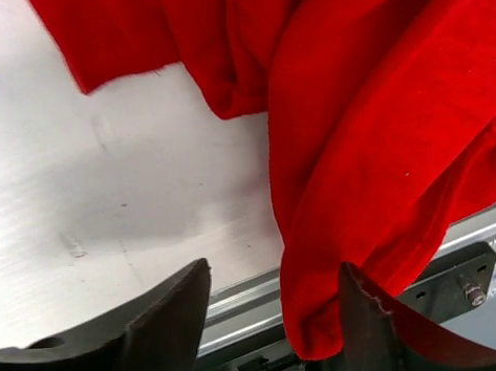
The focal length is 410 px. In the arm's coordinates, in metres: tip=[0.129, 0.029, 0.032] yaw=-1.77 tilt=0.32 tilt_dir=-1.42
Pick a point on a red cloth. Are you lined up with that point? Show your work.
Red cloth: pixel (422, 91)
Where the gripper would land: (273, 271)
Offset right in the picture ≈ 0.041 m
Offset up in the picture ≈ 0.066 m
Picture right, in the arm's axes = (cos(yaw), sin(yaw)) = (cos(-1.77), sin(-1.77)) = (-0.198, -0.980)
Picture up, in the arm's axes = (-sin(yaw), cos(yaw)) = (0.980, -0.198)
Move = offset right × picture right + offset up × picture up = 0.041 × (-0.198, -0.980) + 0.066 × (0.980, -0.198) = (0.057, -0.053) m
Target = tip + move = (0.129, 0.029) + (0.057, -0.053) = (0.186, -0.024) m
Distance to move = √(0.057² + (-0.053)²) = 0.078 m
Lined up (within 0.02 m)? 0.078 ≥ 0.02, so no
